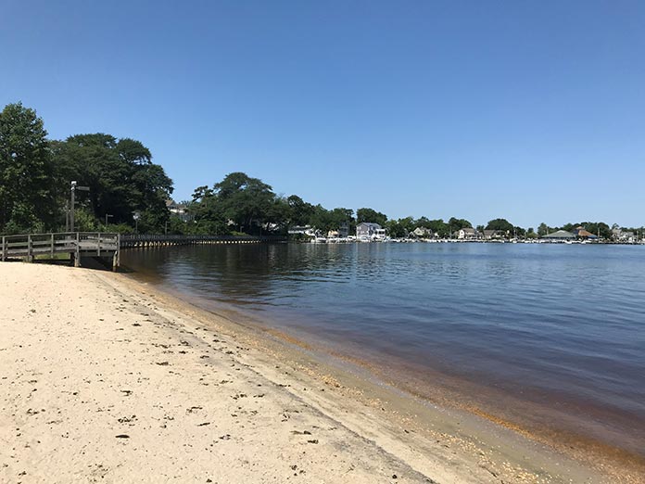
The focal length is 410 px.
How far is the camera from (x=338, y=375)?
29.5ft

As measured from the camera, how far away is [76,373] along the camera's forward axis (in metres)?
6.77

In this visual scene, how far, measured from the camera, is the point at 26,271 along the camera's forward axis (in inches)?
775

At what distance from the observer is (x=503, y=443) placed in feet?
20.2

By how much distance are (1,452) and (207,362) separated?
409 cm

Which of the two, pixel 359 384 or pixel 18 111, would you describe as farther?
pixel 18 111

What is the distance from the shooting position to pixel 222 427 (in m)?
5.26

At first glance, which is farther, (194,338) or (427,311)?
(427,311)

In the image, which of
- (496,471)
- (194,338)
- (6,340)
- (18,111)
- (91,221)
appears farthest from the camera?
(91,221)

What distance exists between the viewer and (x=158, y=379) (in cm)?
684

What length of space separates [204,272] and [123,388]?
29838mm

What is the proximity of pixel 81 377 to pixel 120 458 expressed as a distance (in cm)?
282

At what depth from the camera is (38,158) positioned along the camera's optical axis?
3853cm

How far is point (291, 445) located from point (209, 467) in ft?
3.45

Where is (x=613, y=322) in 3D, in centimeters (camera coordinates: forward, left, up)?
(1681, -1181, -325)

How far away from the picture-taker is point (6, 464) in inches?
160

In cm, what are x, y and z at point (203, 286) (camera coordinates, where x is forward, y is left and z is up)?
(2597, 745, -276)

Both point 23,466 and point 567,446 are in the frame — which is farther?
point 567,446

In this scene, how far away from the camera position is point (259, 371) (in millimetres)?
8133

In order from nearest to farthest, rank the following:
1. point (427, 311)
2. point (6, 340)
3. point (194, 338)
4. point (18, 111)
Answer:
1. point (6, 340)
2. point (194, 338)
3. point (427, 311)
4. point (18, 111)

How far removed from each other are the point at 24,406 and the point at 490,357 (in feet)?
33.8

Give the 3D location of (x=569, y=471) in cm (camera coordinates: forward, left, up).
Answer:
(548, -326, -303)

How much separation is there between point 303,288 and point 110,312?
14.3 meters
